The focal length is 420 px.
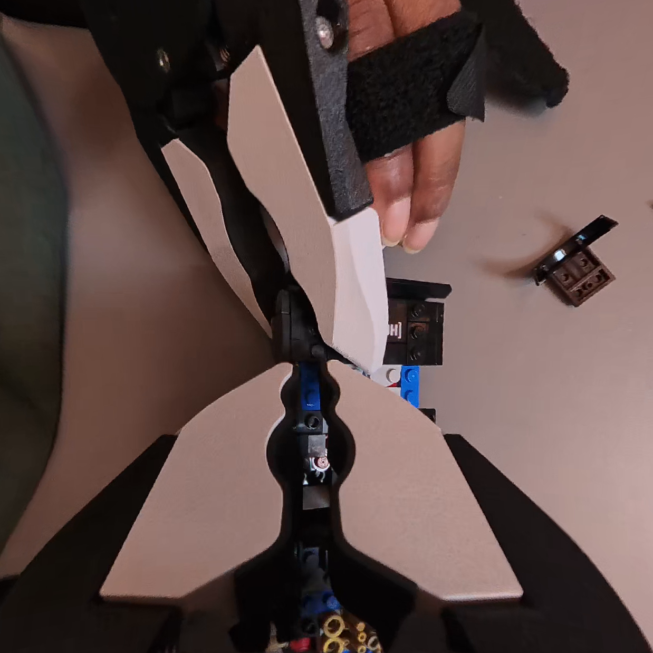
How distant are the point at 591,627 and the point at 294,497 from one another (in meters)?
0.090

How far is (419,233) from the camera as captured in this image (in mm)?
144

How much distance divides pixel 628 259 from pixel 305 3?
148 millimetres

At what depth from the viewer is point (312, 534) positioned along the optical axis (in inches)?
4.96

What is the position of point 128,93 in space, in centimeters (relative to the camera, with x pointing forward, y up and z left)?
(14.7, 7.2, 6.3)

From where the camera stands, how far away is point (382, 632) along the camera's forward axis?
2.58 inches

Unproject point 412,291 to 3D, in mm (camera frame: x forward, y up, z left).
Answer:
(156, 11, -30)

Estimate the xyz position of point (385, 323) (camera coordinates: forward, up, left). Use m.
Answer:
(0.133, 0.000, -0.018)

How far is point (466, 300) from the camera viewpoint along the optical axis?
186 mm

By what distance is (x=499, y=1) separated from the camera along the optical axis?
0.559 feet

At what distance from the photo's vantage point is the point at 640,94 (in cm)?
17.8

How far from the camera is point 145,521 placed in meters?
0.069

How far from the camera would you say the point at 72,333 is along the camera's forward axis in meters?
0.242

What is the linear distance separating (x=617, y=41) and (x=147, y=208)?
215mm

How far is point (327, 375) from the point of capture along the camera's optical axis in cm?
11.7
